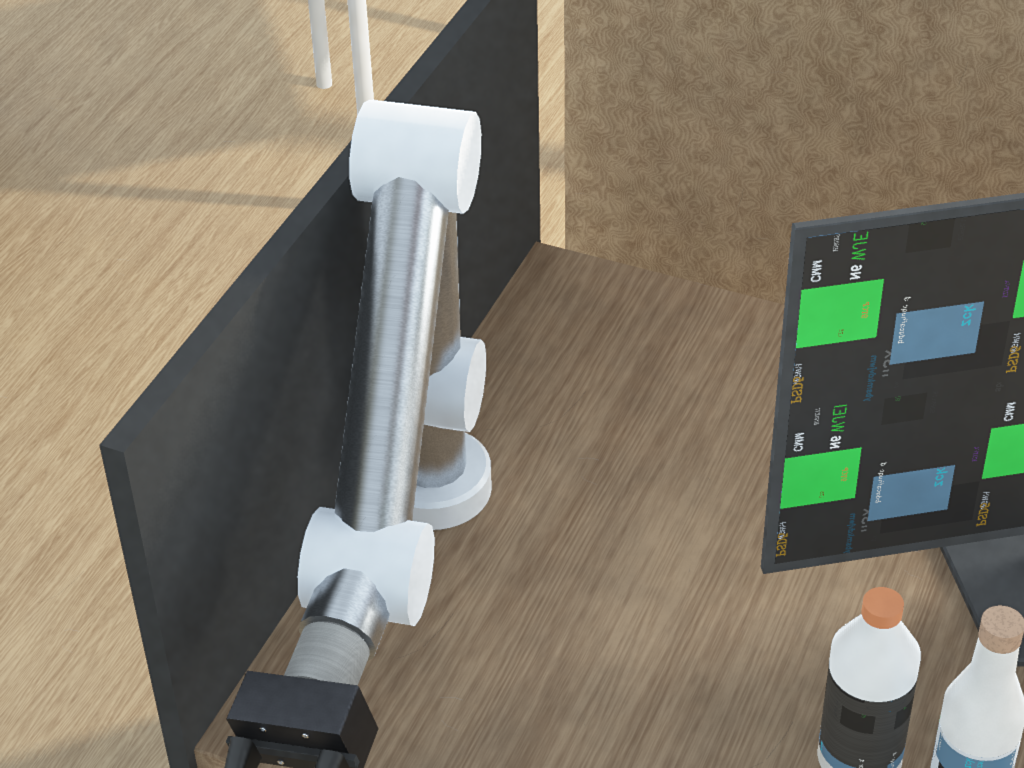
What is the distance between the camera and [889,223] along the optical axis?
4.768 feet

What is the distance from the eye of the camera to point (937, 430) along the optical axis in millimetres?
1606

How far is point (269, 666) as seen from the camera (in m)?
1.72

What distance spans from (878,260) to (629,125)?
2.334 ft

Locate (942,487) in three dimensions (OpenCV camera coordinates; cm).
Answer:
(34.8, 8.4, 165.2)

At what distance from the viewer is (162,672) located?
1.58 m

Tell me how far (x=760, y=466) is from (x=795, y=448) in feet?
0.96

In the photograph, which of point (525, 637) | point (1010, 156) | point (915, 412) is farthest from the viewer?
point (1010, 156)

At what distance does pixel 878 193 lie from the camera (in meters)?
2.07

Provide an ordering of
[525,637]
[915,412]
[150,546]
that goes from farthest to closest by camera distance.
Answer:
[525,637], [915,412], [150,546]

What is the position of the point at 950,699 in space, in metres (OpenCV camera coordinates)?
(0.320, 0.230, 1.492)

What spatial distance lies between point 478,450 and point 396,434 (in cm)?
29.0

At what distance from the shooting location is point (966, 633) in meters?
1.73

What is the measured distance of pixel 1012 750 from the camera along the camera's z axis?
4.914ft

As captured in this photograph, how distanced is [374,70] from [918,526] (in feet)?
7.16

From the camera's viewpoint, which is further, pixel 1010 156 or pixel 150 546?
pixel 1010 156

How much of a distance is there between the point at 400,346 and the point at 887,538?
0.44 meters

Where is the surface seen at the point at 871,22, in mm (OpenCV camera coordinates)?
(343, -345, 1949)

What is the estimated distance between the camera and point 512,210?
2037 mm

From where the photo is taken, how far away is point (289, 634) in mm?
1743

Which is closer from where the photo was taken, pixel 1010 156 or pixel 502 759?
pixel 502 759

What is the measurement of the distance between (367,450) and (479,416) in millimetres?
379
